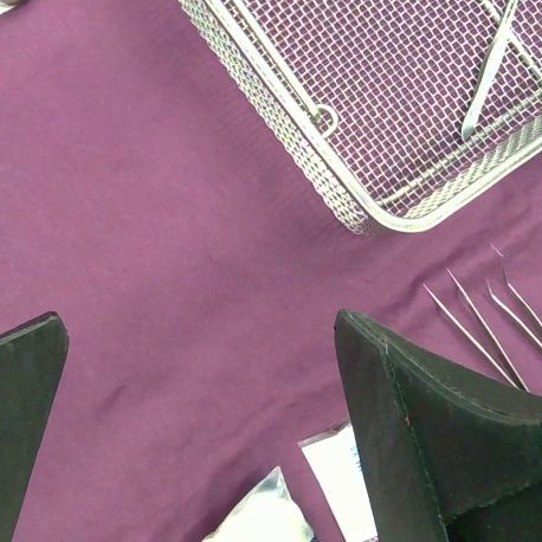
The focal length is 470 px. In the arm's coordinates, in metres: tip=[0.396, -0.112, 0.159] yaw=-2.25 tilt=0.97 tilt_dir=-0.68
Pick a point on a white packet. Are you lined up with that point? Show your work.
White packet: pixel (266, 517)
Going straight down, the gripper lands at: (207, 315)
Offset right in the picture ≈ 0.034 m
Offset up in the picture ≈ -0.112 m
Picture right, in the arm's axes = (cos(yaw), sin(yaw)) = (cos(-2.25), sin(-2.25)) = (-0.628, -0.778)
Picture up, in the arm's axes = (-sin(yaw), cos(yaw)) = (0.778, -0.628)
Move = offset right × picture right + offset up × picture up = 0.034 × (-0.628, -0.778) + (-0.112) × (0.778, -0.628) = (-0.108, 0.044) m
Target = tip + move = (0.396, -0.112) + (-0.108, 0.044) = (0.288, -0.068) m
Length of the move = √((-0.108)² + 0.044²) = 0.117 m
Lined up (within 0.02 m)? 0.117 ≥ 0.02, so no
